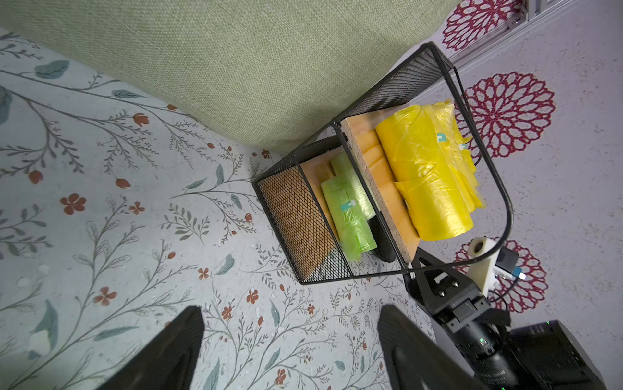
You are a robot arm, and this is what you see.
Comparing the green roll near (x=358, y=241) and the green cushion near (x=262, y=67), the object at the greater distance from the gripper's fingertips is the green cushion.
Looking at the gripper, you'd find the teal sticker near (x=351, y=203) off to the right in this shot.
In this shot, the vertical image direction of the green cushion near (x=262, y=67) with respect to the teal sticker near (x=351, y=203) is up.
